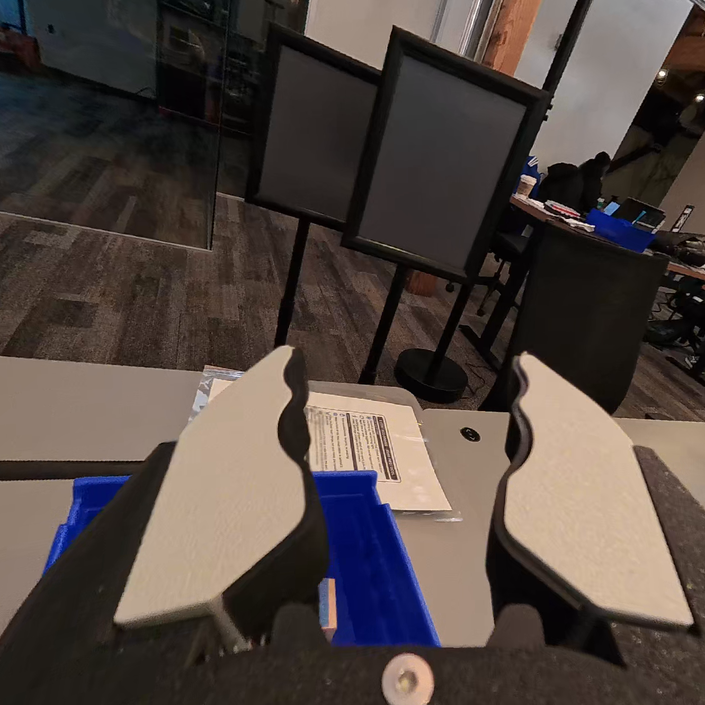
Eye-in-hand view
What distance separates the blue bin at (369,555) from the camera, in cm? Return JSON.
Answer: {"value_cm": 33.9}
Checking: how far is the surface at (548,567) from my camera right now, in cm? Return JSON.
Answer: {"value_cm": 5.9}
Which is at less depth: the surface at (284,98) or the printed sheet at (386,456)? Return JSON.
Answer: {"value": "printed sheet at (386,456)"}
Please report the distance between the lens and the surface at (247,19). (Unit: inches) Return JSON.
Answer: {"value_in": 131.2}
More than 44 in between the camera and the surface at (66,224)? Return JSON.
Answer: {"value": true}
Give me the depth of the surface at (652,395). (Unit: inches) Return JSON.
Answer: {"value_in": 108.5}
